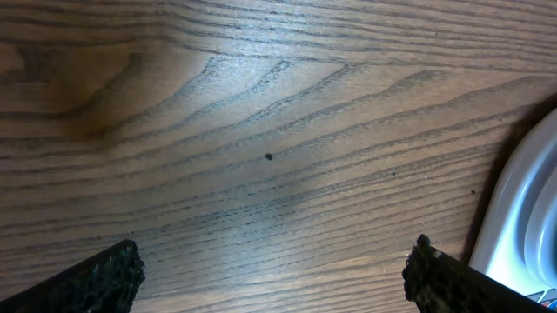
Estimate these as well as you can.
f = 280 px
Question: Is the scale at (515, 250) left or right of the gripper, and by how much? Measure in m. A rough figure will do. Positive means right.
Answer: 0.17

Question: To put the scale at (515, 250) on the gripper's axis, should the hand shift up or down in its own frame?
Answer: down

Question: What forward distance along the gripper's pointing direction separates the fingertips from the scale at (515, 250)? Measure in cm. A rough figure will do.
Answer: 8

